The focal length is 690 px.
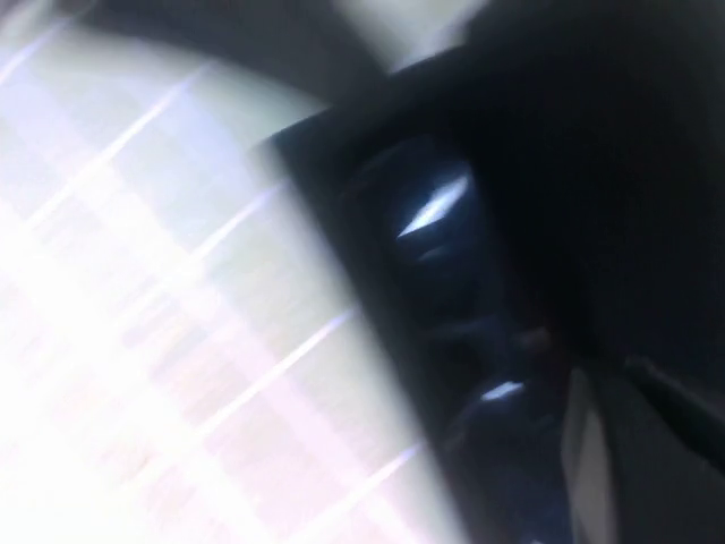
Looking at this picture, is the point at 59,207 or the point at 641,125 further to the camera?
the point at 59,207

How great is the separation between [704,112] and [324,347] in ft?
0.463

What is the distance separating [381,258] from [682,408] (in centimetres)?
14.0

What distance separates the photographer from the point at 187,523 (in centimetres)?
23.4

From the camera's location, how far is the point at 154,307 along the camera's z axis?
0.780 feet

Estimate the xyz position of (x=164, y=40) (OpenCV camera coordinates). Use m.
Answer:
(-0.068, -0.086, 0.241)

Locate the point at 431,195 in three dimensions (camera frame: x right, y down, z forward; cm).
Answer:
(2.3, -3.0, 22.7)

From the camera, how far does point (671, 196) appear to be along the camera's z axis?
0.715 ft

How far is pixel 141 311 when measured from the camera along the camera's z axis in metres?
0.238

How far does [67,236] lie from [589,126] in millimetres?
181

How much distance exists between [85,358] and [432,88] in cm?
15.0

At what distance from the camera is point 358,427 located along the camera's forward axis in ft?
0.744

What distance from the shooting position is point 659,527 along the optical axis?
60 mm

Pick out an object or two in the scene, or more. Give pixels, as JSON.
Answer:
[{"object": "glasses", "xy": [436, 243]}]

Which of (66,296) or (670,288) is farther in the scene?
(66,296)

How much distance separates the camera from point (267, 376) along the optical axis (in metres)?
0.231

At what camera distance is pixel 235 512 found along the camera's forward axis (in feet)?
0.759
